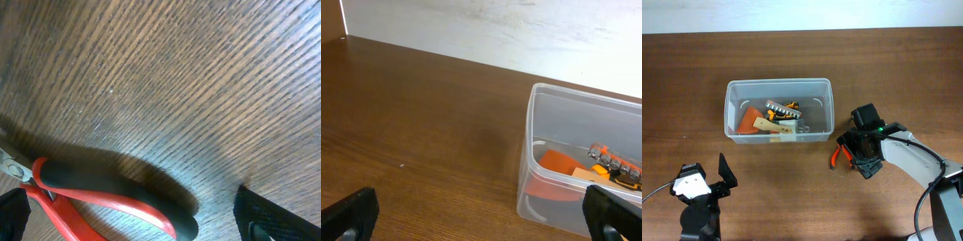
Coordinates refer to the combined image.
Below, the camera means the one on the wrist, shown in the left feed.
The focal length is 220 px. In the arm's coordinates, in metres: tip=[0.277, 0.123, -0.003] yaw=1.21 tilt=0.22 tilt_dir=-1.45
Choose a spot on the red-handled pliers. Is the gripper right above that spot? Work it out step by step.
Red-handled pliers: pixel (98, 196)
Spot straight below the gripper: (129, 199)
Gap right in the picture ≈ -0.012 m
Gap up in the picture ≈ 0.003 m
Picture right, in the arm's axes = (cos(yaw), sin(yaw)) = (cos(1.21), sin(1.21)) = (0.353, 0.936)
Picture up, in the arm's axes = (-sin(yaw), cos(yaw)) = (-0.936, 0.353)
Move = gap right · picture right + gap up · picture up = -0.012 · (0.353, 0.936) + 0.003 · (-0.936, 0.353) = (-0.007, -0.010) m
New position = tip + move = (0.277, 0.123) + (-0.007, -0.010) = (0.270, 0.113) m
Length of the move = √((-0.007)² + (-0.010)²) = 0.012 m
Lined up (within 0.02 m)? 0.012 < 0.02, so yes
